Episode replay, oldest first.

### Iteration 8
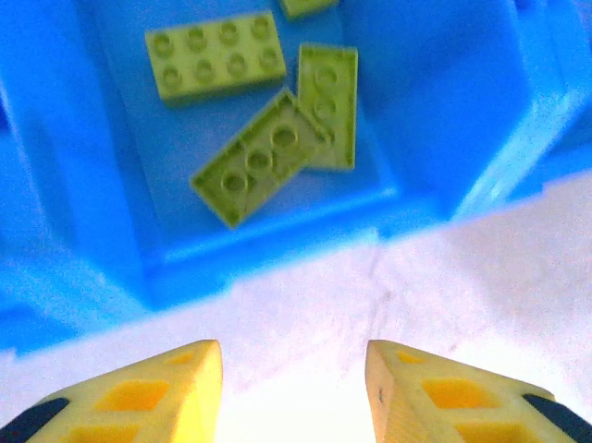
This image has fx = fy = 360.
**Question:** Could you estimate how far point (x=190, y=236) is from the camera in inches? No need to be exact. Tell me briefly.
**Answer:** 8 inches, roughly.

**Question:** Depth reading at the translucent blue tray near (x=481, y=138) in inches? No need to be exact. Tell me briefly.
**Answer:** The camera is 5 inches from the translucent blue tray near (x=481, y=138).

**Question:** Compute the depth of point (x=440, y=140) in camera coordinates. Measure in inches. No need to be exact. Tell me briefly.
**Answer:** Estimated at 6 inches.

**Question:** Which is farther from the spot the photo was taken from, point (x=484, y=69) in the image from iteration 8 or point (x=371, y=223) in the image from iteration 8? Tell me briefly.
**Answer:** Point (x=371, y=223) in the image from iteration 8.

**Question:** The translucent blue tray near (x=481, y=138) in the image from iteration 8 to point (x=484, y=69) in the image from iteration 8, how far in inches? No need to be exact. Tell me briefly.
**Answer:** The distance is about 1 inch.


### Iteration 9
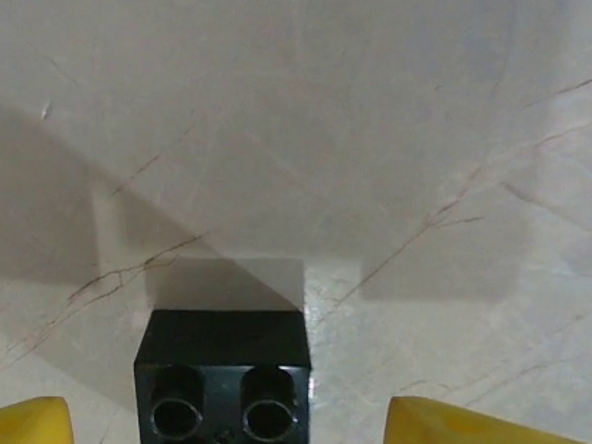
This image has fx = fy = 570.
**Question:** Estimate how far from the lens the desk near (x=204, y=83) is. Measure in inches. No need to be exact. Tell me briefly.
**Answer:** 4 inches, roughly.

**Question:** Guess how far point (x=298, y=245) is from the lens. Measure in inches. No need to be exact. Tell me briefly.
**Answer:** Its depth is about 4 inches.

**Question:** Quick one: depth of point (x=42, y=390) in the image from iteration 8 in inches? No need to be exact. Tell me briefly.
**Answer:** Close to 7 inches.

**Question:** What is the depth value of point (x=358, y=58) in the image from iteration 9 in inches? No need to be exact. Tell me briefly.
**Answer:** The depth is 4 inches.

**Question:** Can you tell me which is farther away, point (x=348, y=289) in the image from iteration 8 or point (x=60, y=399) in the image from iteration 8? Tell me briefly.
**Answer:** Looks like point (x=348, y=289) in the image from iteration 8.

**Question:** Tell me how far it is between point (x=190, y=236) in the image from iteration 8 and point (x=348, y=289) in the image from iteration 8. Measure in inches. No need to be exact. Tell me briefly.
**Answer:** Approximately 4 inches.

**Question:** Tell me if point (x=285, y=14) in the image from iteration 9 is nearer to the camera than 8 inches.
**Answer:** yes

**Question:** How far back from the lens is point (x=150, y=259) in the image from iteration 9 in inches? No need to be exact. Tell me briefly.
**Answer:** Roughly 4 inches.

